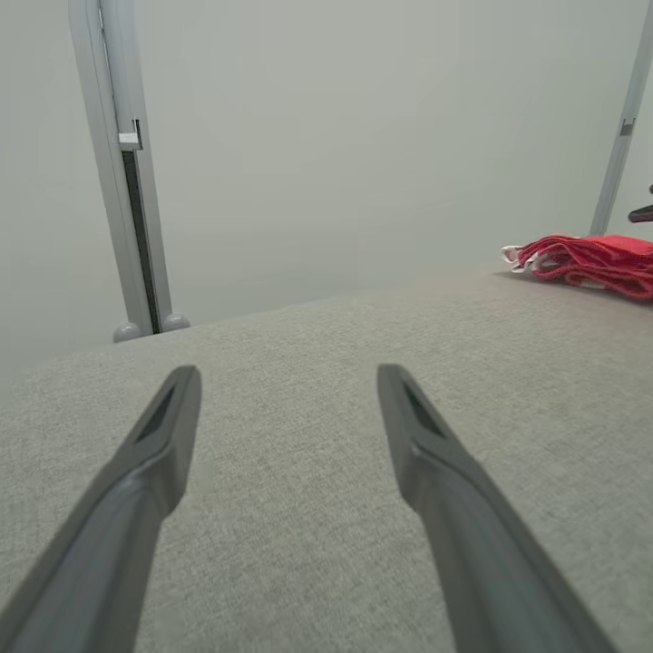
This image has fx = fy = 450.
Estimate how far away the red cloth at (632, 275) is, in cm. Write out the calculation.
Actual size ≈ 4.5 cm
Edges: (630, 296), (638, 239)
Size in the image = √((638 - 630)² + (296 - 239)²) = 58 px
Depth = focal length × actual size / size in the image = 450 × 4.5 / 58 = 34.9 cm
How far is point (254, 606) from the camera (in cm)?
13.4
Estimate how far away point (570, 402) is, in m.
0.23
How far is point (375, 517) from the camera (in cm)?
16.3
